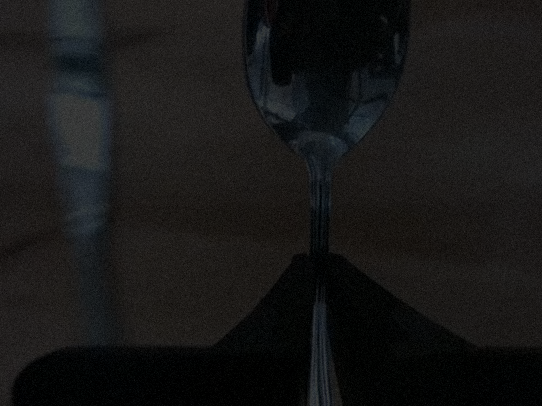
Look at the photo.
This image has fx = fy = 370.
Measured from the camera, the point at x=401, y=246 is 15 cm away.
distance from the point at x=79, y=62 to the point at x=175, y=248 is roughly 8 cm
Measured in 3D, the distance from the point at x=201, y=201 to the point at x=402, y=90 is 9 cm.
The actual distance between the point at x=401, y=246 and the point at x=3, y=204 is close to 17 cm.
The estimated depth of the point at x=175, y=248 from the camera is 15 cm.
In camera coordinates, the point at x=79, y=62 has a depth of 14 cm.
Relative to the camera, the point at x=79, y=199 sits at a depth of 15 cm.
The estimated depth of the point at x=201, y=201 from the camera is 15 cm.
